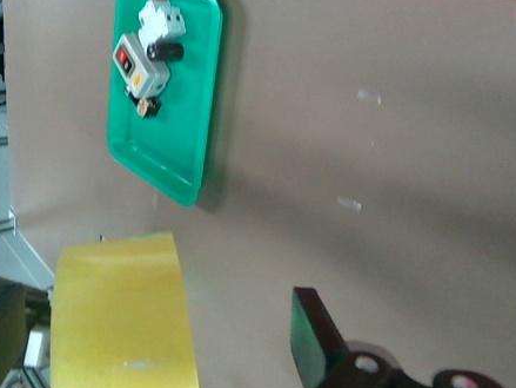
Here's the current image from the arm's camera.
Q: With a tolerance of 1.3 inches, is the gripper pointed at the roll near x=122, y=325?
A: yes
